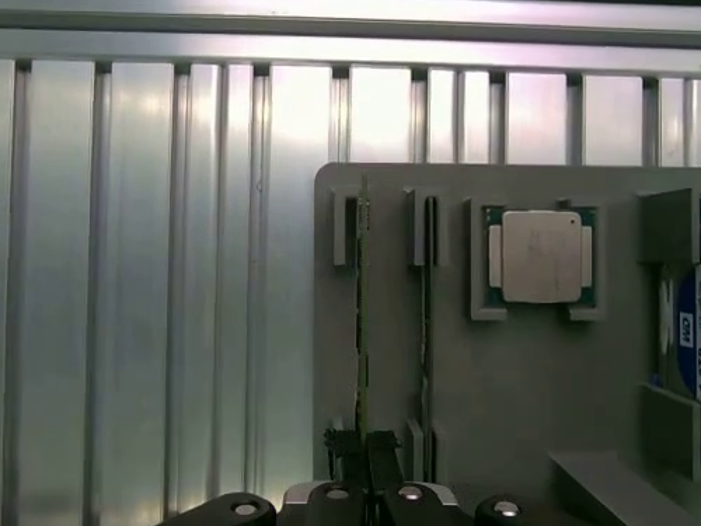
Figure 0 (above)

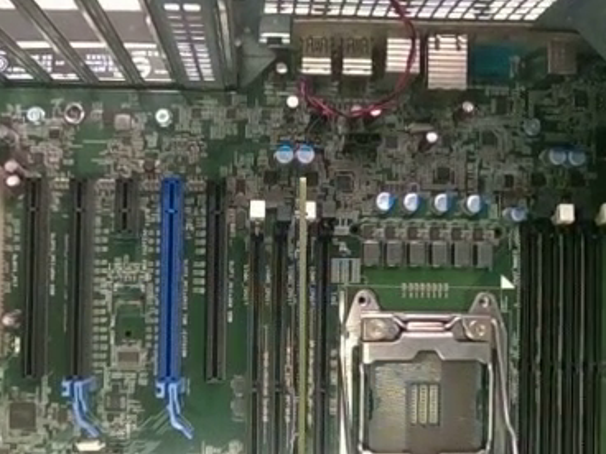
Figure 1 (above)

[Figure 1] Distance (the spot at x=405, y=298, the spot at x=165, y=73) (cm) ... 14.5
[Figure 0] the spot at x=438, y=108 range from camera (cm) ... 27.8
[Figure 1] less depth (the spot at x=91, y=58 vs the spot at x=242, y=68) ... spot at x=91, y=58
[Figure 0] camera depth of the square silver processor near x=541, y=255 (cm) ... 25.9
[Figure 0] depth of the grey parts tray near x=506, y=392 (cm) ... 27.3
